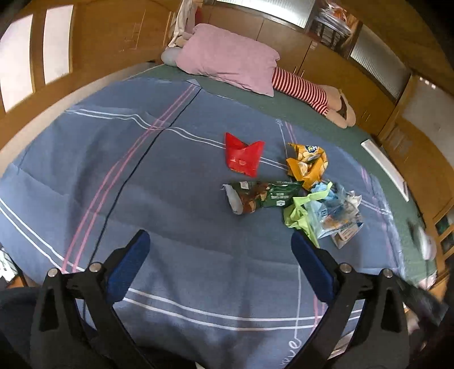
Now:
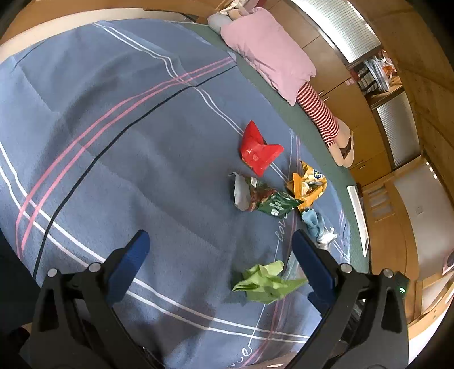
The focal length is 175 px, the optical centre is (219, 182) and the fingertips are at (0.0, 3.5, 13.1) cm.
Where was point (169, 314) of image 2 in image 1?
[198, 323]
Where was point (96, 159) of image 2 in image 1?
[107, 218]
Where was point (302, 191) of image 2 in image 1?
[302, 171]
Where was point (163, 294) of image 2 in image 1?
[188, 306]
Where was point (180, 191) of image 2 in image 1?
[181, 218]
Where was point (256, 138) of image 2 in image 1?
[235, 145]
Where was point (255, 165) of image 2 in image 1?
[245, 169]
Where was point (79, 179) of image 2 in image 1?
[99, 236]
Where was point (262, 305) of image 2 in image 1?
[296, 294]
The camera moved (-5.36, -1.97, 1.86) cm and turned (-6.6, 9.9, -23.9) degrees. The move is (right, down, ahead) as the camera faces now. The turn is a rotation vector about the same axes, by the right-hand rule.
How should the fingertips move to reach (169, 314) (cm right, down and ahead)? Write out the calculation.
Match in image 1: (198, 323)
Lens distortion: too large to triangulate
Depth by eye ≈ 12.9 cm
Right of the camera ≈ -4.9 cm
Down from the camera ≈ 12.9 cm
Offset = (right, down, depth) − fingertips = (-4.9, 12.9, 12.9) − (0.0, 3.5, 13.1) = (-4.9, 9.4, -0.2) cm
Would closing now pinch that exact spot? no
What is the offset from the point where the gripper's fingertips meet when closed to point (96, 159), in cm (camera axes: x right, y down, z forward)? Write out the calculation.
Match in image 1: (107, 218)
Lens distortion: too large to triangulate
Depth by eye ≈ 14.5 cm
Right of the camera ≈ -12.6 cm
Down from the camera ≈ -2.4 cm
Offset = (right, down, depth) − fingertips = (-12.6, -2.4, 14.5) − (0.0, 3.5, 13.1) = (-12.6, -5.9, 1.4) cm
Would closing now pinch that exact spot? no
